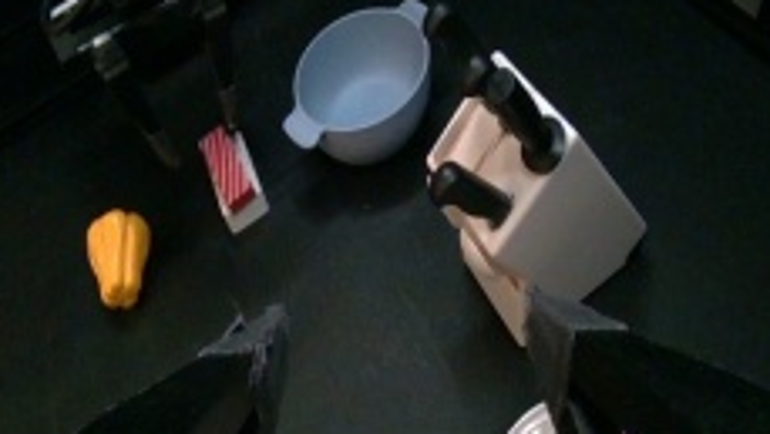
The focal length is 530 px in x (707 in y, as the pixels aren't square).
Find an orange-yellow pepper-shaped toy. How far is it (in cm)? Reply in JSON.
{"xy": [119, 243], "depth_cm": 43.2}
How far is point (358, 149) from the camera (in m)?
0.437
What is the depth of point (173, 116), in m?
0.563
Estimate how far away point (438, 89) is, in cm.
48.6
